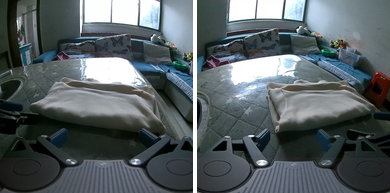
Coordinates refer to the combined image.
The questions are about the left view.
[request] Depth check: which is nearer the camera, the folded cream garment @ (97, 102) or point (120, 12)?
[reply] the folded cream garment @ (97, 102)
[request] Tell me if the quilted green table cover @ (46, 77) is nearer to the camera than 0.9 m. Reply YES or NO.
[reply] YES
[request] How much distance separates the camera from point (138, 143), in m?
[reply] 0.158 m
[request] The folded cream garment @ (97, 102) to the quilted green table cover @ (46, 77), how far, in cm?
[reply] 27.7 cm
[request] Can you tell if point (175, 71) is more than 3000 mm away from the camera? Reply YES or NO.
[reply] NO
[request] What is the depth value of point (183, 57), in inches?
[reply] 55.2 in
